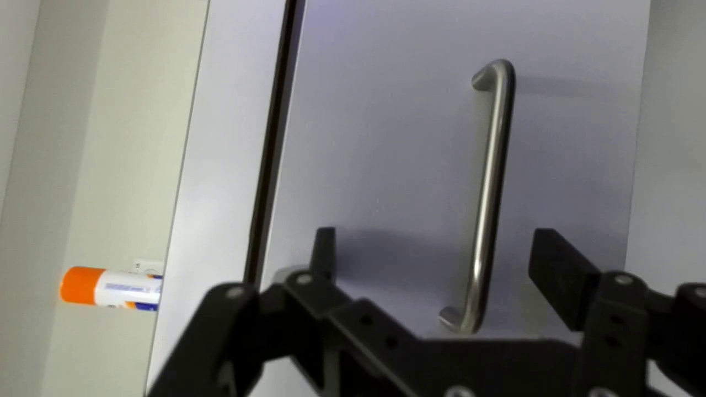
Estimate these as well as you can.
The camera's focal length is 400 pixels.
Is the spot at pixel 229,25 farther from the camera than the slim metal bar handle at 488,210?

yes

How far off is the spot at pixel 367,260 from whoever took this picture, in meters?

Depth: 0.164 meters.

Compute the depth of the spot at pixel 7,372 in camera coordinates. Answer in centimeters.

I'd estimate 70.7 centimeters.

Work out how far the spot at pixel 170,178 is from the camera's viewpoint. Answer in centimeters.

Somewhere near 73.8 centimeters.

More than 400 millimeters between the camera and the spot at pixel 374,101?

no

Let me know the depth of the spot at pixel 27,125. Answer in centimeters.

It's 72.3 centimeters away.

